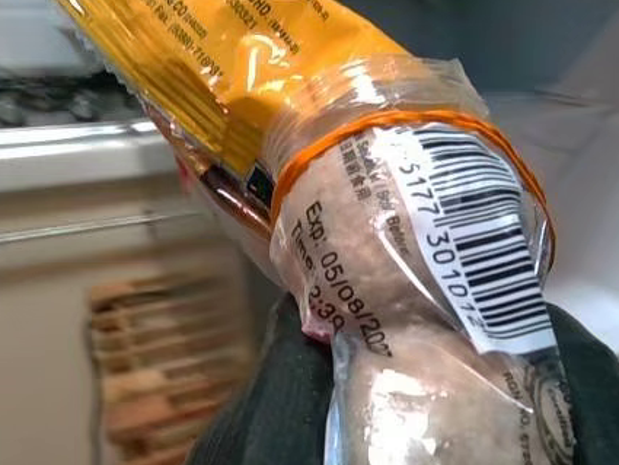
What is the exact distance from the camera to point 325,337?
67mm

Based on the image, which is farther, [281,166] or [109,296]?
[109,296]

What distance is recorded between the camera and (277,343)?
6.8cm

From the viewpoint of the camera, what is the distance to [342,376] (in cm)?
6.3

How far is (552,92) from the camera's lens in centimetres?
55.1

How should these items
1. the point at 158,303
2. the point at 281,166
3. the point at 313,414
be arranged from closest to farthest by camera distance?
the point at 313,414 < the point at 281,166 < the point at 158,303

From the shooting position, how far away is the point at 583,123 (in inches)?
20.70

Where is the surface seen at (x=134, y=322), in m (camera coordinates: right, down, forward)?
(-0.187, 0.098, 0.660)

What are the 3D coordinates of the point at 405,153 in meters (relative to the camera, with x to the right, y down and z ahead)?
(0.011, -0.009, 0.068)

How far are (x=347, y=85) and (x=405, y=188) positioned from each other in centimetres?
2.3

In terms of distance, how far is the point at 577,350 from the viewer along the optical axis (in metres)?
0.064

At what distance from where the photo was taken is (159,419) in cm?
49.3

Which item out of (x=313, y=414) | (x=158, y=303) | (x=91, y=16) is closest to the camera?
(x=313, y=414)

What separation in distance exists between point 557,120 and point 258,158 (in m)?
0.527

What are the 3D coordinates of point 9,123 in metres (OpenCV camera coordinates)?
(-0.349, -0.127, 0.744)

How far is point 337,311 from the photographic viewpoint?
66 millimetres

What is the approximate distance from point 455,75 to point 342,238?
0.036 meters

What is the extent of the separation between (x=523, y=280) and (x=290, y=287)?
2.8cm

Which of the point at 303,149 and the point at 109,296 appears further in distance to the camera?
the point at 109,296

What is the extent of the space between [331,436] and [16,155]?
0.658 meters

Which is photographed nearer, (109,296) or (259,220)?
(259,220)

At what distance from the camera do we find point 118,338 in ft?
2.095

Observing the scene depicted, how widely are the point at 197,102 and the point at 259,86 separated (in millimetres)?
12
